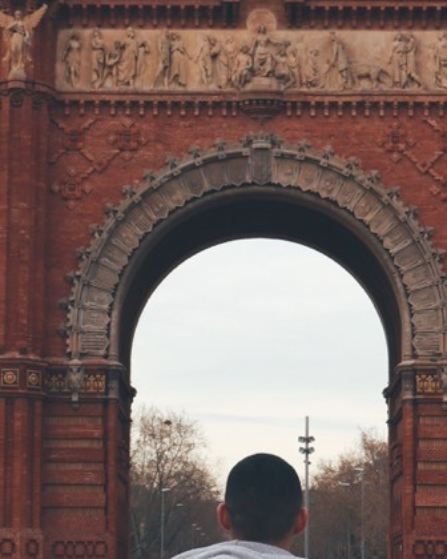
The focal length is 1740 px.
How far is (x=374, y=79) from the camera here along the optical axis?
45.9m

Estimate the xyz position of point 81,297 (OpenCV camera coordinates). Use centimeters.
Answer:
(-365, 47, 4486)

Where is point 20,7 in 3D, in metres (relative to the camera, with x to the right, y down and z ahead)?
(-5.21, -6.97, 45.27)

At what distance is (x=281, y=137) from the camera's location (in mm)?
45544

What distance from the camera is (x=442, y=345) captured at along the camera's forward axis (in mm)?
44465

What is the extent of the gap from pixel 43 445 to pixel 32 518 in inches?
76.9

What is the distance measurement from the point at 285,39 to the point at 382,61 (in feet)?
8.60

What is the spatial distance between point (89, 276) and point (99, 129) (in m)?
3.92

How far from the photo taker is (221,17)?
4621 centimetres

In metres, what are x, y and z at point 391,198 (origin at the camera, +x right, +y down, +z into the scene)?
(4.37, -2.08, 45.16)

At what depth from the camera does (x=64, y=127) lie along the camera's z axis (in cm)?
4578

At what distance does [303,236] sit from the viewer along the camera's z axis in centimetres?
5039

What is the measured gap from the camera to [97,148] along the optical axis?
45.7 metres

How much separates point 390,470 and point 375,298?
5068mm

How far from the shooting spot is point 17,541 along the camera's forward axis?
140 ft

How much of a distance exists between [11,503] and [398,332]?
1194 centimetres

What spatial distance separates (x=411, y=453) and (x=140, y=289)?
9.57 meters

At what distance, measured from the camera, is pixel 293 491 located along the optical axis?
4949 millimetres
